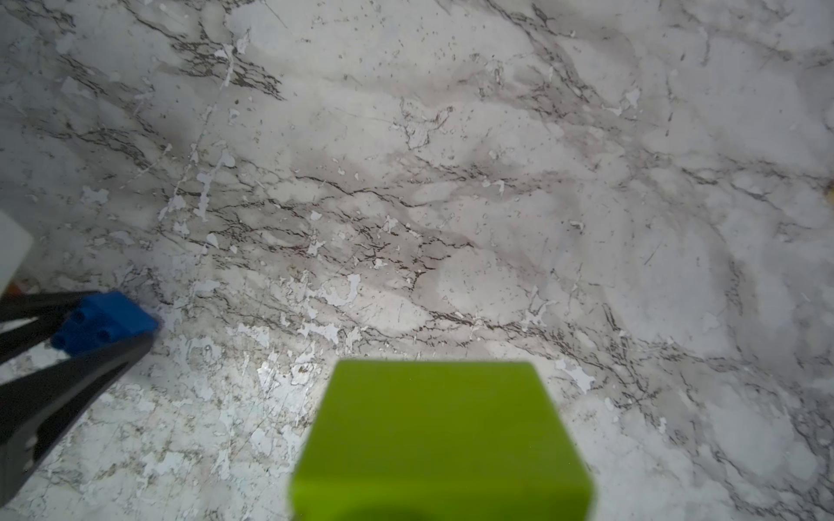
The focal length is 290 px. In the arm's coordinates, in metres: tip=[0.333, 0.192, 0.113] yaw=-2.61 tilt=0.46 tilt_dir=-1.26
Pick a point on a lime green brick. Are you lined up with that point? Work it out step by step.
Lime green brick: pixel (488, 431)
Going straight down, the gripper lands at: (404, 336)
Offset right in the picture ~ 0.007 m
Offset up in the picture ~ 0.024 m (measured in the arm's xy plane; from this camera angle, the point appears below the landing spot)
Picture right, in the arm's axes = (cos(yaw), sin(yaw)) = (cos(-2.61), sin(-2.61)) = (-0.862, -0.507)
Picture up, in the arm's axes = (-sin(yaw), cos(yaw)) = (0.507, -0.862)
Move = offset right * picture right + offset up * picture up = 0.007 * (-0.862, -0.507) + 0.024 * (0.507, -0.862) = (0.006, -0.024) m
New position = tip + move = (0.333, 0.192) + (0.006, -0.024) = (0.339, 0.168) m
Length of the move = sqrt(0.006**2 + (-0.024)**2) = 0.025 m
Lined up (within 0.02 m)? 0.025 >= 0.02, so no
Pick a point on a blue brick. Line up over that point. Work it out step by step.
Blue brick: pixel (105, 319)
Going straight down, the gripper lands at: (404, 336)
Offset right in the picture ~ -0.169 m
Offset up in the picture ~ 0.018 m
Picture right, in the arm's axes = (cos(yaw), sin(yaw)) = (cos(-2.61), sin(-2.61)) = (-0.862, -0.507)
Picture up, in the arm's axes = (-sin(yaw), cos(yaw)) = (0.507, -0.862)
Move = offset right * picture right + offset up * picture up = -0.169 * (-0.862, -0.507) + 0.018 * (0.507, -0.862) = (0.155, 0.070) m
New position = tip + move = (0.333, 0.192) + (0.155, 0.070) = (0.488, 0.262) m
Length of the move = sqrt(0.155**2 + 0.070**2) = 0.170 m
Lined up already (within 0.02 m)? 0.170 >= 0.02, so no
